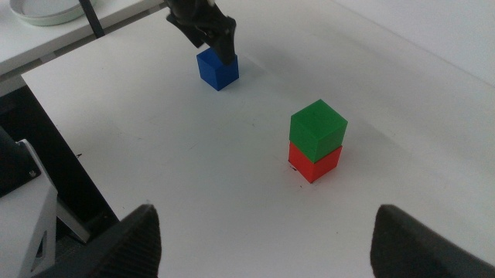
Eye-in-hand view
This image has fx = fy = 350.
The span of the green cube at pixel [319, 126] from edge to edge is 69 millimetres.
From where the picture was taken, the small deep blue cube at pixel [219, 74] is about 584 millimetres away.
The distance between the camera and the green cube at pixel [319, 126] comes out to 423 millimetres.
